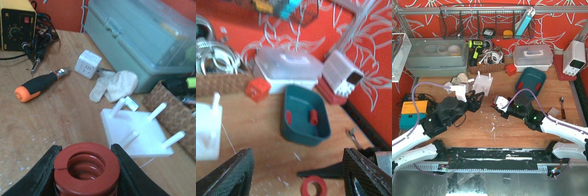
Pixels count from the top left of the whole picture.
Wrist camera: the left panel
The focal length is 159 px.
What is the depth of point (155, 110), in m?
0.402
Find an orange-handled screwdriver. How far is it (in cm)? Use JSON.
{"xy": [39, 84], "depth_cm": 35.1}
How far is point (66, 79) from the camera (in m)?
0.442
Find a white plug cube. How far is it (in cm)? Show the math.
Pixel: (88, 63)
Edge pixels: (81, 74), (93, 53)
Span in pixels = √((93 − 81)² + (74 − 53)²) = 24 px
Physical span ≈ 7.2 cm
Depth = focal length × physical span / span in pixels = 159 × 7.2 / 24 = 47.7 cm
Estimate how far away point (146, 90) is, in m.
0.499
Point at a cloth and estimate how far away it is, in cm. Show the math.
Pixel: (115, 85)
Edge pixels: (95, 84), (135, 88)
Span in pixels = √((135 − 95)² + (88 − 84)²) = 40 px
Physical span ≈ 11.5 cm
Depth = focal length × physical span / span in pixels = 159 × 11.5 / 40 = 45.7 cm
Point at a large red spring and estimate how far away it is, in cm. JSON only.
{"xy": [86, 168], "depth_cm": 7.8}
